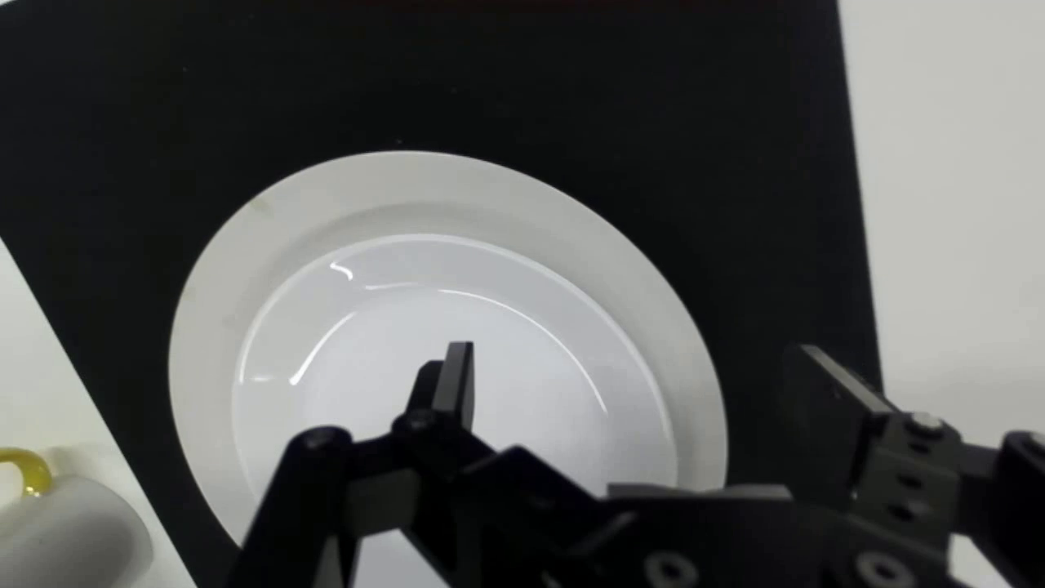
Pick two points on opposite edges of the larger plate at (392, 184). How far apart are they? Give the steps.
Physical size ≈ 21.5 cm
Edge pixels: (168, 364), (683, 305)
Size in the image = sqrt((683 - 168)^2 + (364 - 305)^2) = 518 px
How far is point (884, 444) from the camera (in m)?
0.116
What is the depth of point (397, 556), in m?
0.286
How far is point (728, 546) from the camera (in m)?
0.088
